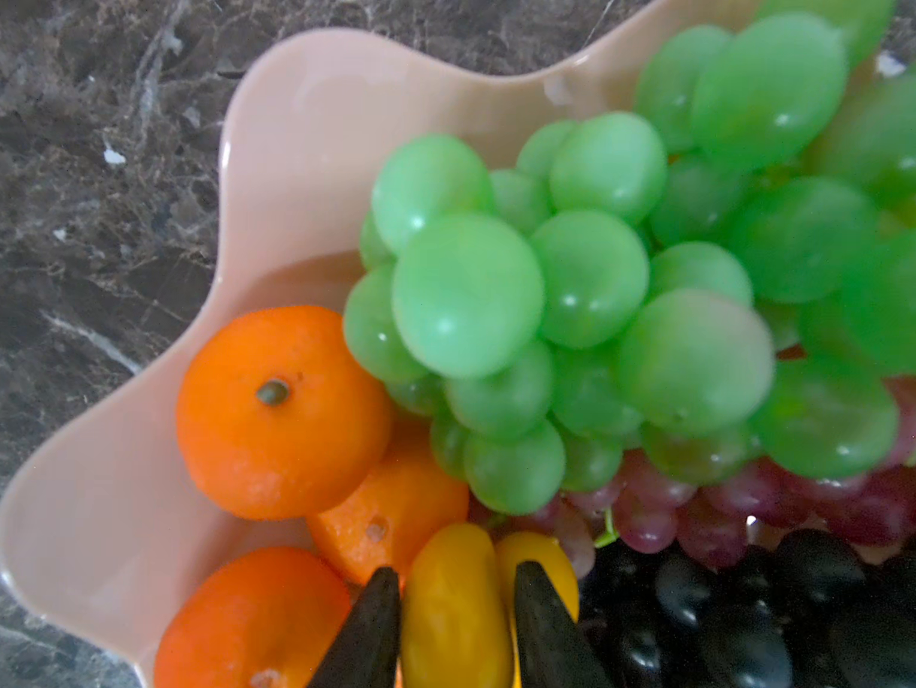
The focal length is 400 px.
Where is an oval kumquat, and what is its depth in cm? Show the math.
Pixel: (456, 628)
Endpoints: (402, 621), (508, 621)
Size in pixels = 508 − 402 = 106 px
Actual size ≈ 2.2 cm
Depth = focal length × actual size ÷ size in pixels = 400 × 2.2 ÷ 106 = 8.3 cm
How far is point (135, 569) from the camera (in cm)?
9.1
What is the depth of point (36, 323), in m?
0.141
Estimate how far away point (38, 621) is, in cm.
14.9
